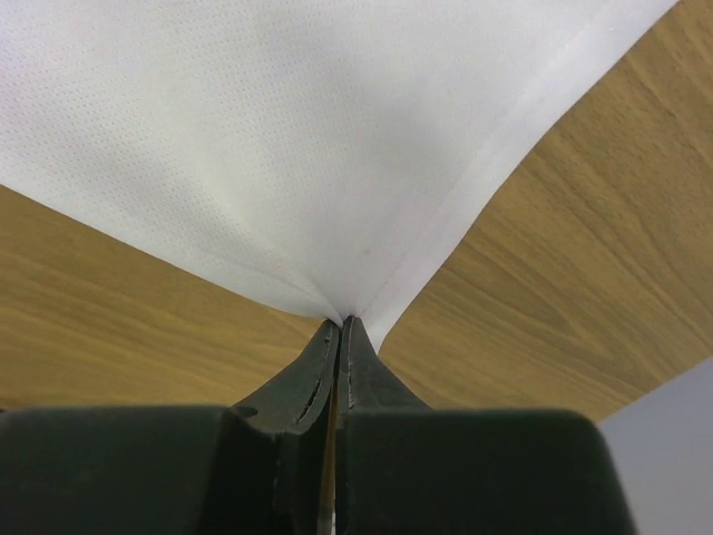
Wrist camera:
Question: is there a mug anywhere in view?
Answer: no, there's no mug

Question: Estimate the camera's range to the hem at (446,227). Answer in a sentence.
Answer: From the viewpoint of this photo, the hem at (446,227) is 17.5 cm away.

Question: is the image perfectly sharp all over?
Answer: no, it's a bit soft and blurry

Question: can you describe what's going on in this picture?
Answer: a dark two-fingered gripper is pinching the edge of a white piece of fabric. the fabric fans out from the fingertips over a brown wood-grain surface, and there's a plain greyish area in the bottom right corner.

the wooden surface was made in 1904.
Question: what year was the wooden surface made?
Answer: it was made in 1904.

